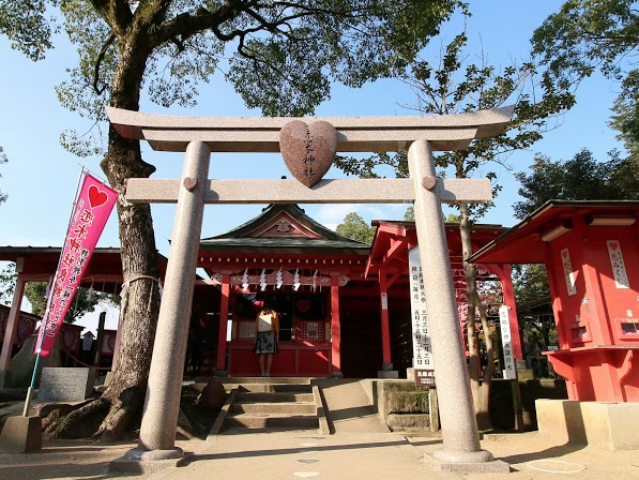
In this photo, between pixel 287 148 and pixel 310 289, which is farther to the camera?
pixel 310 289

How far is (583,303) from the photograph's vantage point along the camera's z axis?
659 centimetres

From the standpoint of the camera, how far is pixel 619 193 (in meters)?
18.7

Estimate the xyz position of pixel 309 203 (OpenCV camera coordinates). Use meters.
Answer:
(-0.13, -0.48, 5.99)

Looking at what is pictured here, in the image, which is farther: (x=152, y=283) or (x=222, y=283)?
(x=222, y=283)

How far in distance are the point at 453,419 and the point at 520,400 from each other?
544 cm

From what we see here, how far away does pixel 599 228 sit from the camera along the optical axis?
670 centimetres

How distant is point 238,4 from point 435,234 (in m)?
7.78

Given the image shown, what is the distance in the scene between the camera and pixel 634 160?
1886 centimetres

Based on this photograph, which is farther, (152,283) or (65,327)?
(65,327)

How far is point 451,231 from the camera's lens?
431 inches

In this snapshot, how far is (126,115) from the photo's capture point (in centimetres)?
604

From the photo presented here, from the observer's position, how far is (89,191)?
6.76m

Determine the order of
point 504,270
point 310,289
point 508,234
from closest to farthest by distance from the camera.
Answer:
point 508,234
point 504,270
point 310,289

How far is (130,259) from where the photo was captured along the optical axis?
7.87 m

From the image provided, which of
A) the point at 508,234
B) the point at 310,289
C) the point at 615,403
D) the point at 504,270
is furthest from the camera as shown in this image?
the point at 310,289

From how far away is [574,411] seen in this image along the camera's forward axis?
637cm

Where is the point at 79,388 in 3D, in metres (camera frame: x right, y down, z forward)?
(-4.59, 2.83, 8.70)

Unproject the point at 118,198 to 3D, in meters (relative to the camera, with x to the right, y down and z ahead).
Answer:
(-3.49, -0.72, 7.93)

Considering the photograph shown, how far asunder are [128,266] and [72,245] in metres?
1.30

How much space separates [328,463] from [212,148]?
422 centimetres

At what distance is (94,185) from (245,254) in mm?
6272

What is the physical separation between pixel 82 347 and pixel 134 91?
10.2 metres
